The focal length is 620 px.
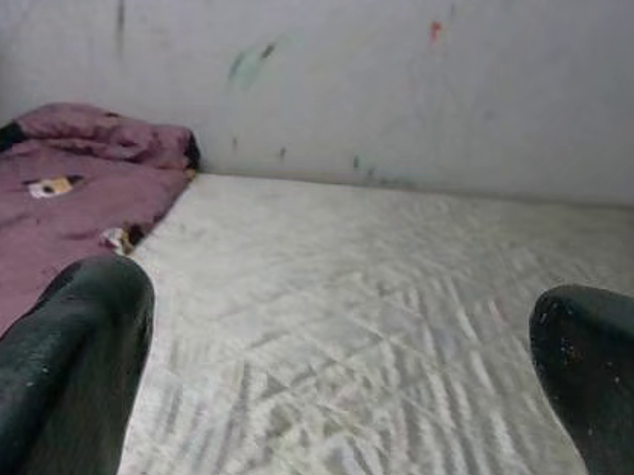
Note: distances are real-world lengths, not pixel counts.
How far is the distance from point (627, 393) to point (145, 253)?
3.587 feet

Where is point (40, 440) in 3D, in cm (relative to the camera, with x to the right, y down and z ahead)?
(-2.8, 2.1, 6.1)

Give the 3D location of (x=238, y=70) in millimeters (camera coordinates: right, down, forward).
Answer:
(-191, -402, 1503)

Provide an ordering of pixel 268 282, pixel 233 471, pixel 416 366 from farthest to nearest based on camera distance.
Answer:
pixel 268 282, pixel 416 366, pixel 233 471

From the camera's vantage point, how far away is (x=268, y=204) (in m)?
1.39

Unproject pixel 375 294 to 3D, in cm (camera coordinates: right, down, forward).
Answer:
(9.7, 9.6, 103.4)

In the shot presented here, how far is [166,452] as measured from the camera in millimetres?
656

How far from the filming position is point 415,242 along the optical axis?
4.153ft

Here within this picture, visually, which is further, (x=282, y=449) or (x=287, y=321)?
(x=287, y=321)

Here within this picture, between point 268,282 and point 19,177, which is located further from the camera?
point 19,177

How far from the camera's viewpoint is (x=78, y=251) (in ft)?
3.39

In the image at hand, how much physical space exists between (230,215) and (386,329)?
0.52 metres

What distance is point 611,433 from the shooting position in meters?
0.08

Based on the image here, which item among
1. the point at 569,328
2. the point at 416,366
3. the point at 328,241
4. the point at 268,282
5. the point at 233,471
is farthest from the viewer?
the point at 328,241

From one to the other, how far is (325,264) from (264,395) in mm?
408

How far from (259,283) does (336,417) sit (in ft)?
1.15

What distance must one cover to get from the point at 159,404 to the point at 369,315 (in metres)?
0.37

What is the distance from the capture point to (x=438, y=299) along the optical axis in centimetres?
104.2

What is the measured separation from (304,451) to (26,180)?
95.2 cm

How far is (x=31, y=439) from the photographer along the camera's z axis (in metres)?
0.06

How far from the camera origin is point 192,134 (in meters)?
1.48

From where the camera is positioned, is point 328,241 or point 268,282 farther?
point 328,241

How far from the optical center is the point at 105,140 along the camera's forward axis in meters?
1.47
